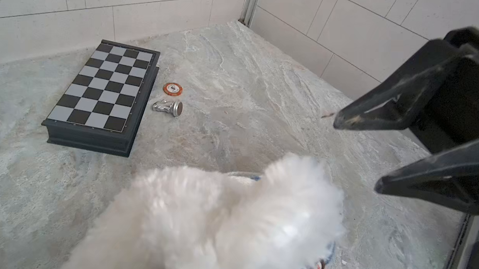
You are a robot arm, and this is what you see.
true width of the black chessboard at (93, 121) (mm) ... 135
